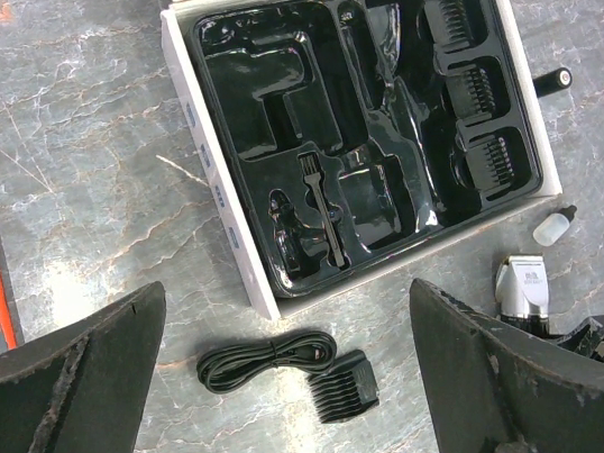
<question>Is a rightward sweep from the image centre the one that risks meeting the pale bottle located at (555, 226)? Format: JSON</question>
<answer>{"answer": "yes"}</answer>
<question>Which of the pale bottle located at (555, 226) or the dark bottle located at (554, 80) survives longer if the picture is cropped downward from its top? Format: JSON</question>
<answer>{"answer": "the pale bottle"}</answer>
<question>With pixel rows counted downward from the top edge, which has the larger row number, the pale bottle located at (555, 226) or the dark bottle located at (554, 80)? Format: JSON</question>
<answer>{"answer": "the pale bottle"}</answer>
